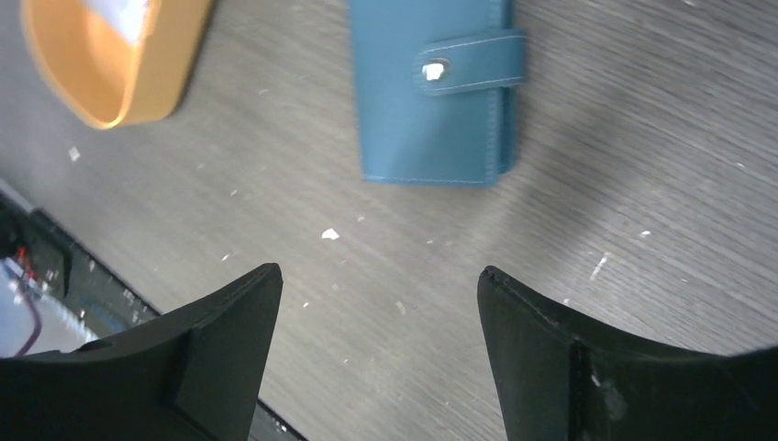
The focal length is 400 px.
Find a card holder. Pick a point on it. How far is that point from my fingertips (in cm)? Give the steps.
Where the fingertips would meet: at (376, 273), depth ≈ 14.9 cm
Card holder: at (439, 48), depth ≈ 16.6 cm
Forward = object depth - fingertip depth = 16.6 - 14.9 = 1.7 cm
Right of the fingertips ≈ 2.6 cm
Down from the fingertips ≈ -9.2 cm
Distance = √(forward² + right² + down²) = √(1.7² + 2.6² + (-9.2)²) = 9.7 cm
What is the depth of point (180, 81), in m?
0.256
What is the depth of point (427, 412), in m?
0.266
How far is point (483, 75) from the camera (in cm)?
16.4
